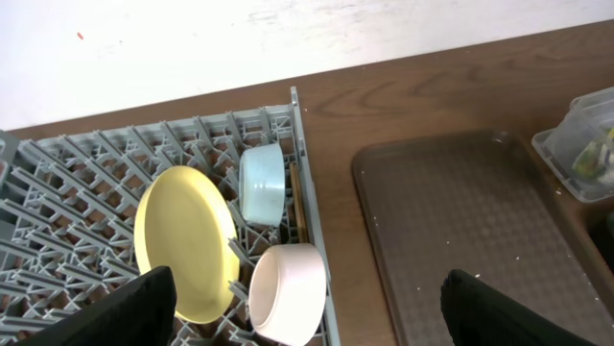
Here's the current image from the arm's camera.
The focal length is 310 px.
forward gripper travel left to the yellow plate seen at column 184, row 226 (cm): 24.9
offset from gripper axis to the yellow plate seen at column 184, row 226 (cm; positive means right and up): (-15.6, -15.8)
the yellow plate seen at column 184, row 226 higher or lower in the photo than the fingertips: higher
